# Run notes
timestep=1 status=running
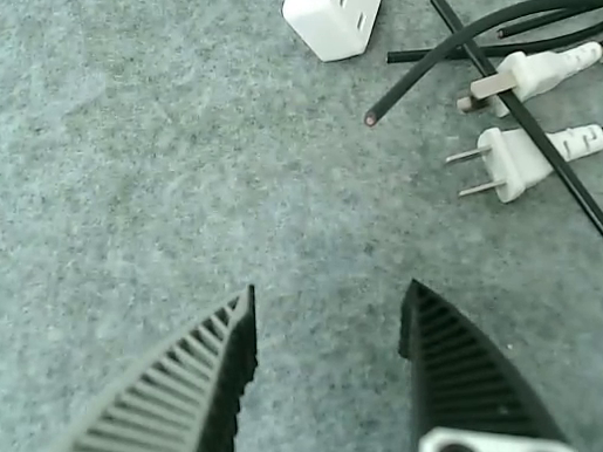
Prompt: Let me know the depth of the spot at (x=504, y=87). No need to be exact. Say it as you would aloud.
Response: one hundred forty-three millimetres

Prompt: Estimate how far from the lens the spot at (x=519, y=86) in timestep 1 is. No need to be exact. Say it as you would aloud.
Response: one hundred forty-three millimetres

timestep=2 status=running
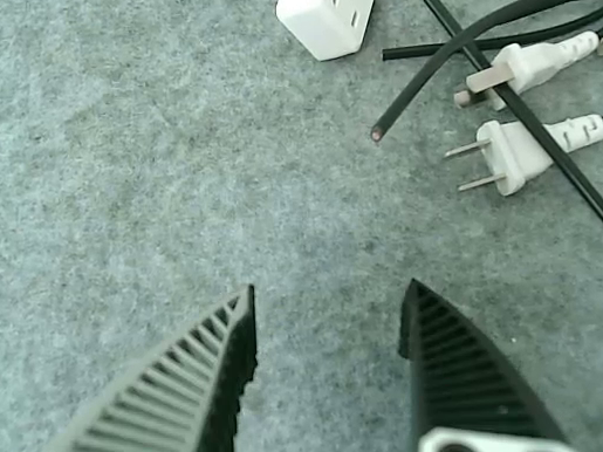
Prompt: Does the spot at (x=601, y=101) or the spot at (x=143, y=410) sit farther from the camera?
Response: the spot at (x=601, y=101)

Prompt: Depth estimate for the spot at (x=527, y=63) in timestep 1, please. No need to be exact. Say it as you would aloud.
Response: one hundred forty-one millimetres

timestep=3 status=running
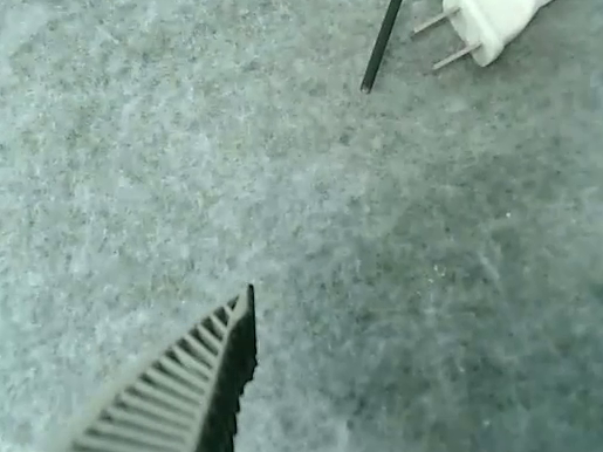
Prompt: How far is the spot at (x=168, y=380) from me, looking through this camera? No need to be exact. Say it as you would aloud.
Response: ninety-one millimetres

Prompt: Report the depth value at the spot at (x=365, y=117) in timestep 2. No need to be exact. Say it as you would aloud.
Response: one hundred sixty millimetres

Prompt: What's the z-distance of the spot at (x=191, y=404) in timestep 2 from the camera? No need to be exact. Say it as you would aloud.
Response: eighty-five millimetres

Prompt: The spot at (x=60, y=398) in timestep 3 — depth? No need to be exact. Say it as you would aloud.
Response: one hundred fifty-six millimetres

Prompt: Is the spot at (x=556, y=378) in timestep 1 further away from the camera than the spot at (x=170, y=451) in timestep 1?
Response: yes

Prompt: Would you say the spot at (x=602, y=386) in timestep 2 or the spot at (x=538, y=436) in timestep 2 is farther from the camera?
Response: the spot at (x=602, y=386) in timestep 2

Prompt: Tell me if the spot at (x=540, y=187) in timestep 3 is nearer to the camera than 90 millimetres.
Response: no

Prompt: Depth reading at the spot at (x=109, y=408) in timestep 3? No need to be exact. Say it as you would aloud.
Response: eighty-five millimetres

